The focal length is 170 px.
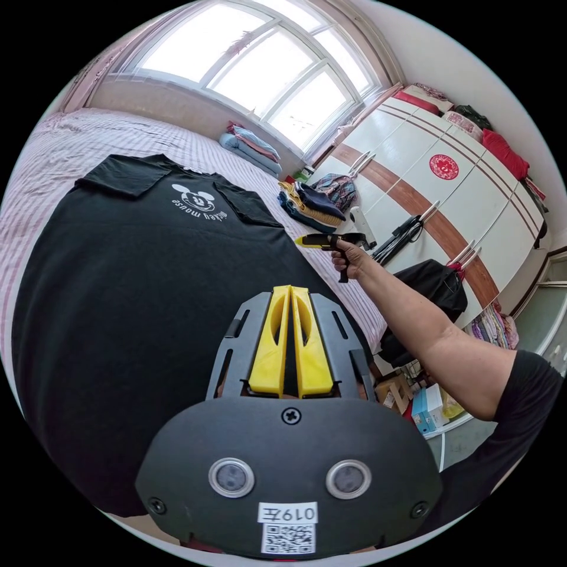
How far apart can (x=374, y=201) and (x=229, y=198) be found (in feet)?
4.548

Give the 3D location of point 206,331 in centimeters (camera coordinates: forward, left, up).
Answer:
(15.7, 8.2, -4.7)

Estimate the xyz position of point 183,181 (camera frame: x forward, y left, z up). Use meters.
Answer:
(0.312, 0.248, 0.255)

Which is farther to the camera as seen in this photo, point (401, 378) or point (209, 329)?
point (401, 378)

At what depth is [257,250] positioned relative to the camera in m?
0.325

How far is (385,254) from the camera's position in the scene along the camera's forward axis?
3.942ft

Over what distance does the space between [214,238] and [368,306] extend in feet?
1.720

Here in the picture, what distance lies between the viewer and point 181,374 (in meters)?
0.114

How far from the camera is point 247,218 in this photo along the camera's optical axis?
37.7 cm

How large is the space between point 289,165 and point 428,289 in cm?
193.2

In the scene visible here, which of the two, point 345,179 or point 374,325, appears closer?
point 374,325

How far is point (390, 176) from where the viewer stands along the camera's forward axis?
114.0 centimetres

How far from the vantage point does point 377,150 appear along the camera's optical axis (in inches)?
46.59

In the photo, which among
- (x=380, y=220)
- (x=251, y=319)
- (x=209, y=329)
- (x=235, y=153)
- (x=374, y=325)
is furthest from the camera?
(x=380, y=220)

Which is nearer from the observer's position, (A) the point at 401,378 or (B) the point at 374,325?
(B) the point at 374,325

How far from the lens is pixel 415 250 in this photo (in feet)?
3.478

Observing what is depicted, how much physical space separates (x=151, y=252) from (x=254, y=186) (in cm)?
65.3

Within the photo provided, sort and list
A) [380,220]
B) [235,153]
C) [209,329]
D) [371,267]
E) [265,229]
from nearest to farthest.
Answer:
[209,329], [371,267], [265,229], [235,153], [380,220]

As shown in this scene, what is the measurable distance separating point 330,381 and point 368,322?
0.464 m

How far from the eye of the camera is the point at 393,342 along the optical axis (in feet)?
3.376

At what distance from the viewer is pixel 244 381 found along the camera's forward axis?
2.42 inches

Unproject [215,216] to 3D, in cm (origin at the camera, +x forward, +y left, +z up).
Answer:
(30.3, 14.1, 14.2)

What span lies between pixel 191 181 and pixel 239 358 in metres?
0.467
